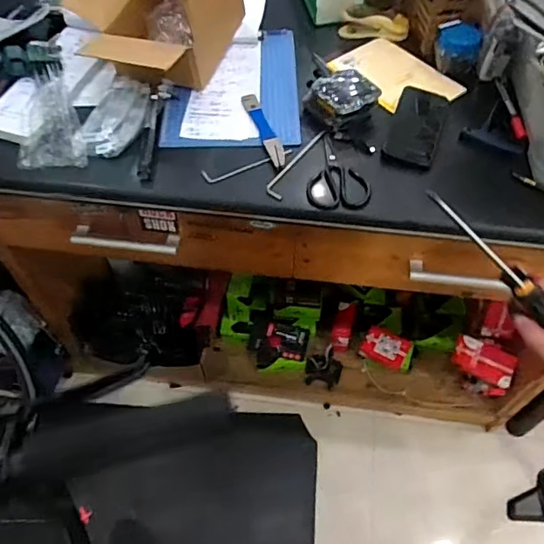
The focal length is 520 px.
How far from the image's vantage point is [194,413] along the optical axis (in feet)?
4.946

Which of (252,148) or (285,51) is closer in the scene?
(252,148)

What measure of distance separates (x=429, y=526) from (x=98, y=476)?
2.850 ft

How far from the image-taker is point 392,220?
0.744 meters

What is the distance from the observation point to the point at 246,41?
3.208 ft

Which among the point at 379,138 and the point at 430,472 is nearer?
the point at 379,138

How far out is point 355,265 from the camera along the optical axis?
87.1 cm

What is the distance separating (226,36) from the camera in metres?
0.953

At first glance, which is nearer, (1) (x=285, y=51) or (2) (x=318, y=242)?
(2) (x=318, y=242)

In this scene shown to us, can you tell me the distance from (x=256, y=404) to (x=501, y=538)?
2.319ft

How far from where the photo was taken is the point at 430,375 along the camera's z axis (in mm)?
1382

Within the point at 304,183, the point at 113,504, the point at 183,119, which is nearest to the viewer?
the point at 304,183

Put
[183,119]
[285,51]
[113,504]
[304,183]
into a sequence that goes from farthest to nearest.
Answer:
[113,504] > [285,51] > [183,119] > [304,183]

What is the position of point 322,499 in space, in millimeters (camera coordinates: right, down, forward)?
(130, 591, 1346)

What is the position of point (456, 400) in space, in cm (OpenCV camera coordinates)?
(48.5, 33.8, 136.1)

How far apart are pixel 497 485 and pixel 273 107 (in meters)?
1.147

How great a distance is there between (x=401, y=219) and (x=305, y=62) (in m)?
0.405

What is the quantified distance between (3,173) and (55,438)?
30.86 inches

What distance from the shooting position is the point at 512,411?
135.5 centimetres

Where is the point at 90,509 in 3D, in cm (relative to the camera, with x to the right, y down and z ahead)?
(-45.7, 59.8, 130.1)

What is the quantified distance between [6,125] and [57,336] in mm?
632

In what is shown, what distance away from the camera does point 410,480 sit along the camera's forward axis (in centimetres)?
140.1

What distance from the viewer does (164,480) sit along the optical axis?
140.1 cm
